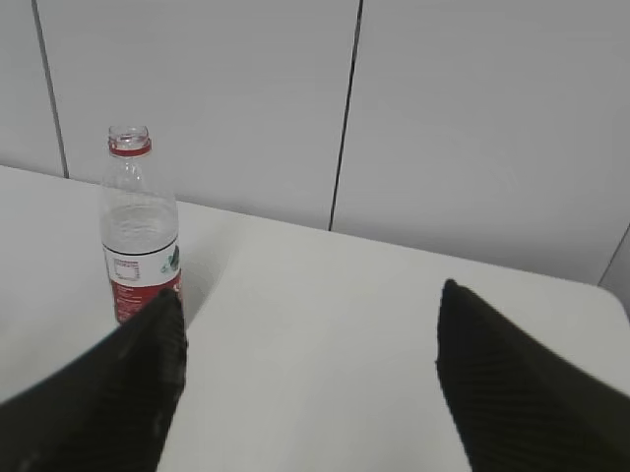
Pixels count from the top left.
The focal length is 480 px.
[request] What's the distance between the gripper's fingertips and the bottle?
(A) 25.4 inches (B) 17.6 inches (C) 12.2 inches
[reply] (C) 12.2 inches
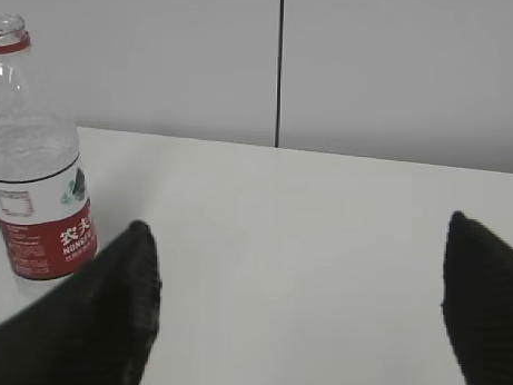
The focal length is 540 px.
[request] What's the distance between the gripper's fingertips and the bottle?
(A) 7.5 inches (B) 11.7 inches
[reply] (B) 11.7 inches
